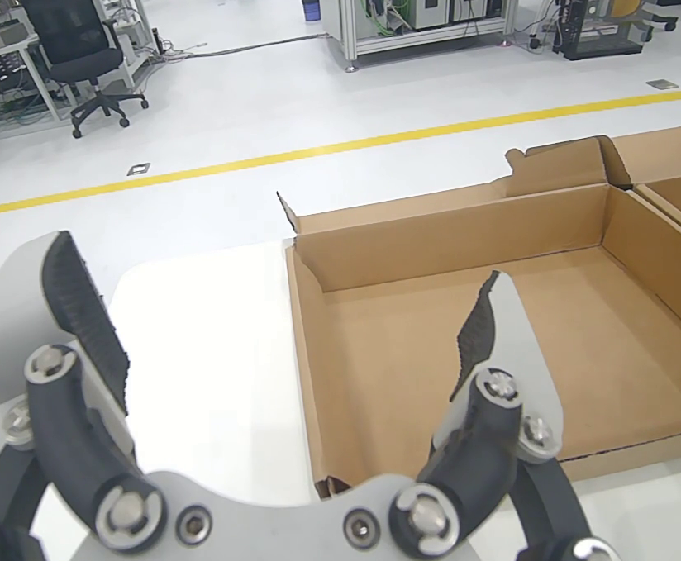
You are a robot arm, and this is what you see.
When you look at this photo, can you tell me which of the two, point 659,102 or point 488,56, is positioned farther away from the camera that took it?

point 488,56

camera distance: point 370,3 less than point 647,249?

no

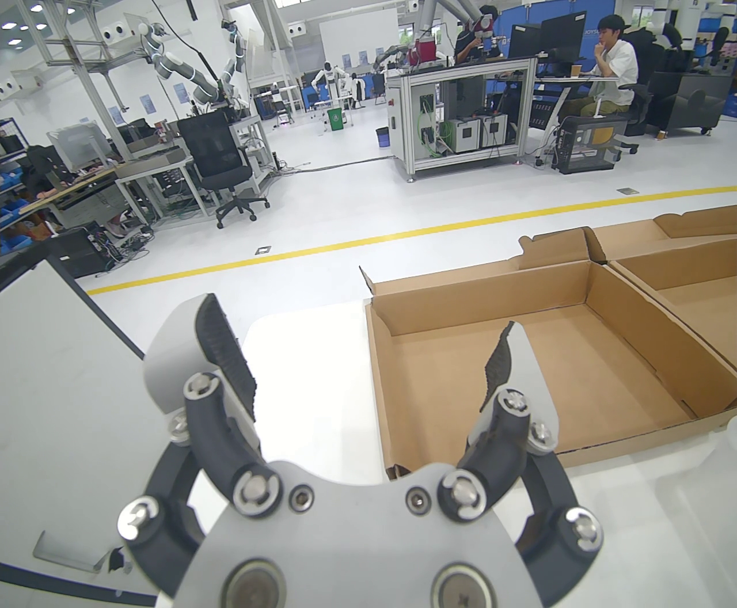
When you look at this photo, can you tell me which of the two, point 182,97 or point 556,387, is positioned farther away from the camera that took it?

point 182,97

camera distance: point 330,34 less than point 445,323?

no

